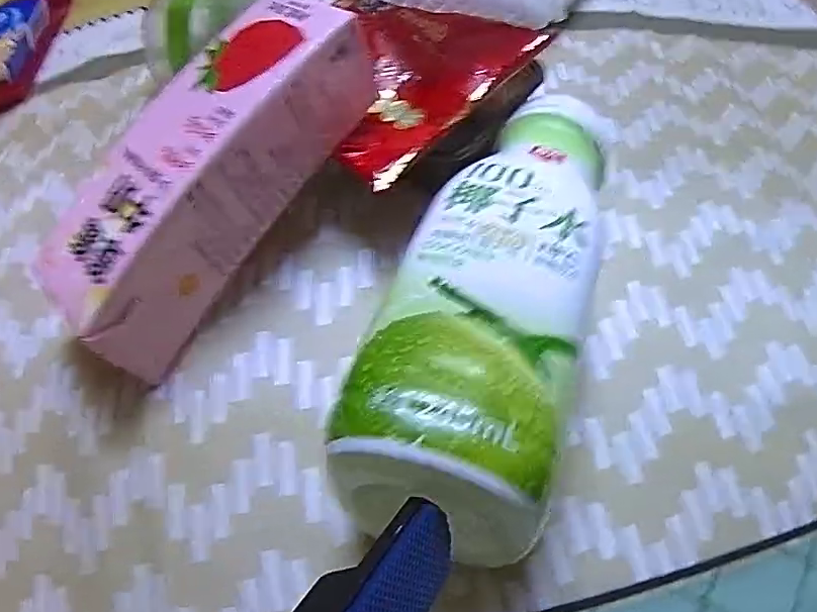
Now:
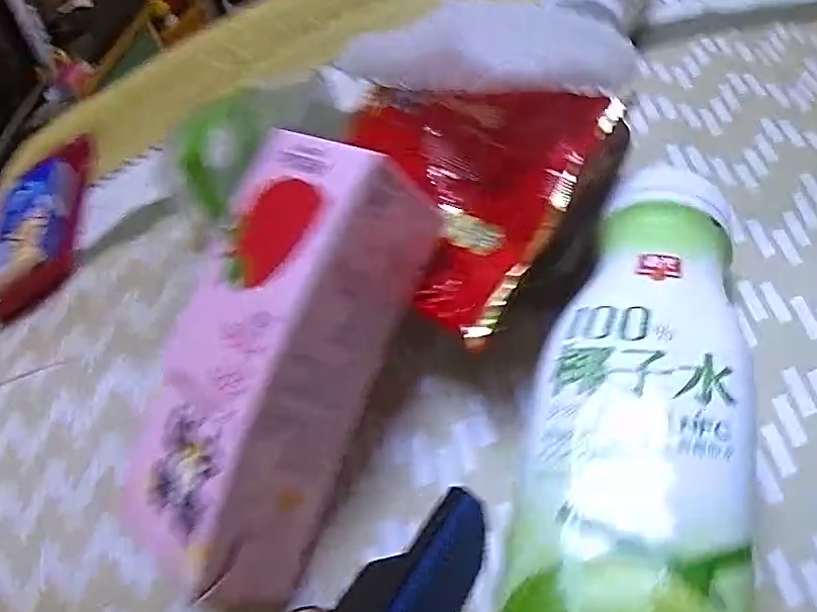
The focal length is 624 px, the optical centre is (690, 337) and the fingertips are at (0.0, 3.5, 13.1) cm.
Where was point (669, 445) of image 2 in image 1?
[528, 258]
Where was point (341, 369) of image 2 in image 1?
[269, 180]
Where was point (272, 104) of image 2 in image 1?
out of view
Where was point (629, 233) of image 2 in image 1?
[527, 132]
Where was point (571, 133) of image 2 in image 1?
[500, 52]
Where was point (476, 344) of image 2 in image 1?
[380, 186]
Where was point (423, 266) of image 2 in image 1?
[350, 127]
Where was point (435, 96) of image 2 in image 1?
[392, 7]
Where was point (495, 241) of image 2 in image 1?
[415, 120]
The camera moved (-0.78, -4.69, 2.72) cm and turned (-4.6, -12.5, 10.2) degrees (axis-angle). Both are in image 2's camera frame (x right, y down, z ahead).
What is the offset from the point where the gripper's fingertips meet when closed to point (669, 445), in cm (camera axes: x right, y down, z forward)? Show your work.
Match in image 1: (528, 258)
Lens distortion: small
Without the rotation = (528, 258) rotated by (4.6, 12.5, -10.2) degrees = (651, 228)
Disparity in y = 228 - 445 = -217 px
Pixels from centre = 228 - 337 = -109 px
Depth = (focal length * move down - pixels from centre * move ahead) / disparity = (624 * (-4.69) - (-109) * 2.72) / (-217) = (-2926.56 - (-296.48)) / (-217) = -2630.08 / (-217) = 12.1 cm
Right of the camera = (x - centre x) * depth / focal length = (669 - 690) * 12.1 / 624 = -0.4 cm
Down from the camera = (y - centre y) * depth / focal length = (445 - 337) * 12.1 / 624 = 2.1 cm
Offset = (right, down, depth) - fingertips = (-0.4, 2.1, 12.1) - (0.0, 3.5, 13.1) = (-0.4, -1.4, -1.0) cm
Is that point where the fingertips would close? maybe
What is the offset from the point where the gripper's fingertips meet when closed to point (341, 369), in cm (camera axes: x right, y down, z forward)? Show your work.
Match in image 1: (269, 180)
Lens distortion: too large to triangulate
Depth ≈ 13.6 cm
Right of the camera ≈ -8.6 cm
Down from the camera ≈ 0.8 cm
Offset = (right, down, depth) - fingertips = (-8.6, 0.8, 13.6) - (0.0, 3.5, 13.1) = (-8.6, -2.7, 0.5) cm
Is that point where the fingertips would close? no
